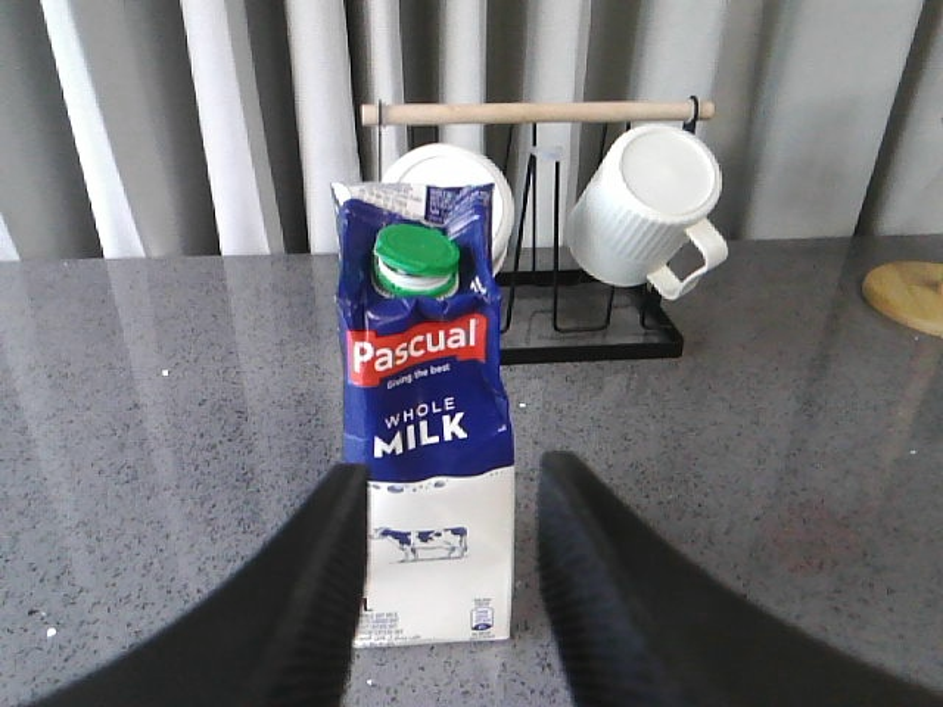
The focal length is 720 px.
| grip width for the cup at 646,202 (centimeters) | 9.7 |
